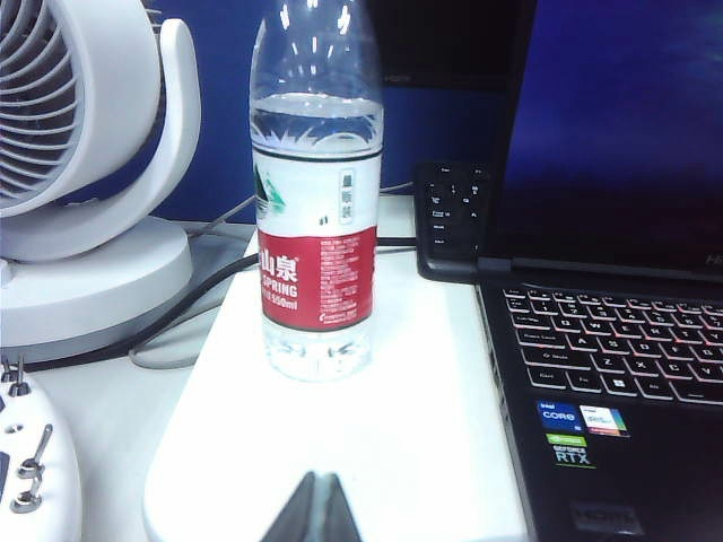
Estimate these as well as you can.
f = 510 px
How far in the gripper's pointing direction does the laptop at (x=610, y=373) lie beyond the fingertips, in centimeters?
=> Roughly 15.4cm ahead of the tips.
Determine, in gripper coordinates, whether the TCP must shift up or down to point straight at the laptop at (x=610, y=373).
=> The gripper should go down.
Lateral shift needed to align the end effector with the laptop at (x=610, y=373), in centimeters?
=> 13.7cm right, roughly.
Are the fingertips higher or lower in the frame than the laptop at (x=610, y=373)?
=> The fingertips are lower in the frame.
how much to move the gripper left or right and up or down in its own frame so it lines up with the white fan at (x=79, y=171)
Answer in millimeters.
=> You'd move 179mm left and 24mm down.
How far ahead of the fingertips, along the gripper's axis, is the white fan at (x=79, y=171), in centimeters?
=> Close to 25.3cm.
